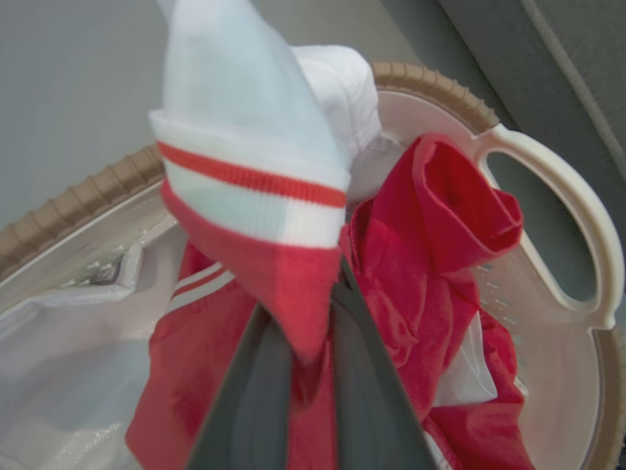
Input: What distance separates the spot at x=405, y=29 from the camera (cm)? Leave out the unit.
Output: 32.0
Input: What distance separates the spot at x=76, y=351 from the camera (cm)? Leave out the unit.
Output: 14.3
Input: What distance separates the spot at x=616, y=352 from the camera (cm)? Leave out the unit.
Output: 15.7
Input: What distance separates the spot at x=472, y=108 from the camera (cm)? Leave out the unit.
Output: 14.3
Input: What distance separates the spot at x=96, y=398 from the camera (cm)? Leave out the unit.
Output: 16.0
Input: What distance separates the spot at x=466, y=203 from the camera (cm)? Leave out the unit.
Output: 15.0
